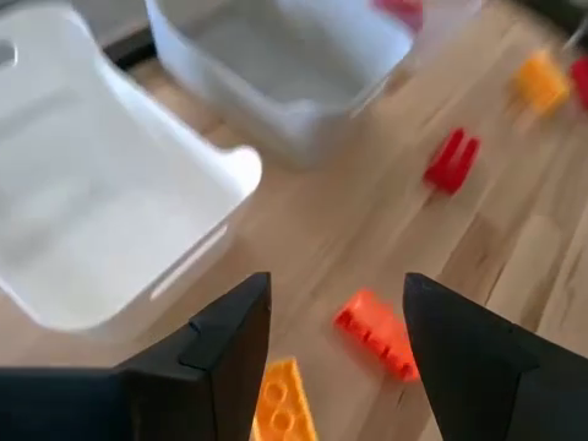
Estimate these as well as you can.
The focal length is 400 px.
To bring the orange-red block at [376, 332] into the middle of the view after focusing on the yellow-orange block at [281, 399], should I tell the operator to pan right or left?
(A) right
(B) left
(A) right
Suppose the image is rotated so its left edge becomes the top edge. Would the yellow-orange block at [281, 399] be below or above the orange-red block at [376, 332]?
(A) above
(B) below
(A) above
